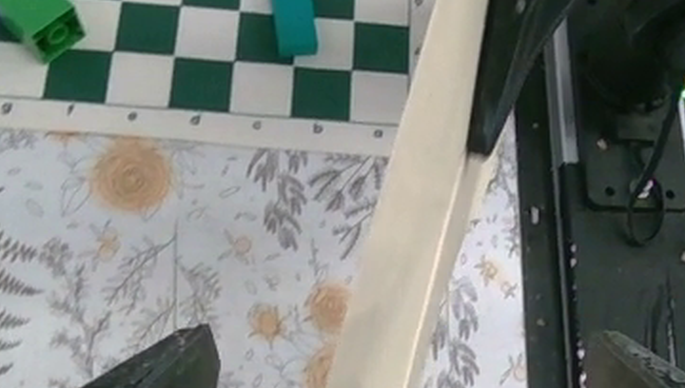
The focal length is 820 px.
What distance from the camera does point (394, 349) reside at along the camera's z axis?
19.1 cm

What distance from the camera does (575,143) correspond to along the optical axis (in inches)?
20.61

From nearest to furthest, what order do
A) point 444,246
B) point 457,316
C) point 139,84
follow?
1. point 444,246
2. point 457,316
3. point 139,84

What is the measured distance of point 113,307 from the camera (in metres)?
0.466

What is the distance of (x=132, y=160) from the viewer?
50.0 centimetres

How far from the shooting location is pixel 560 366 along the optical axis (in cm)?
47.7

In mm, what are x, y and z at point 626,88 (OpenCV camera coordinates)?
(179, -66, 506)

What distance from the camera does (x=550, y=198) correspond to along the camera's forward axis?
0.527 meters

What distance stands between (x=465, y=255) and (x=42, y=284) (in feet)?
0.797

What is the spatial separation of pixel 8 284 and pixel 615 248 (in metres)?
0.358

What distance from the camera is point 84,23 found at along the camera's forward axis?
20.90 inches

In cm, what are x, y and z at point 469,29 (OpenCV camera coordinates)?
(2.9, -3.7, 18.8)

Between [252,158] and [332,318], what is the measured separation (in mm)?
110

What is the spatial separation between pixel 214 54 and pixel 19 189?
142 mm

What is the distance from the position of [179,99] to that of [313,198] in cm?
10.3

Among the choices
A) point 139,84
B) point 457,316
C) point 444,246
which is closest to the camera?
point 444,246

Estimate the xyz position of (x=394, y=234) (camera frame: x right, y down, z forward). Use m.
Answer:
(0.013, 0.010, 0.193)

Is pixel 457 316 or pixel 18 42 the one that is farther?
pixel 18 42

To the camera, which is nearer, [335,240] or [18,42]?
[335,240]

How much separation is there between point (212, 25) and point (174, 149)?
0.291 ft

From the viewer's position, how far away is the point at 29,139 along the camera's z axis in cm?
50.0

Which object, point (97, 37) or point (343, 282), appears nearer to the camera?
point (343, 282)

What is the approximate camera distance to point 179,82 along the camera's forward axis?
1.709ft
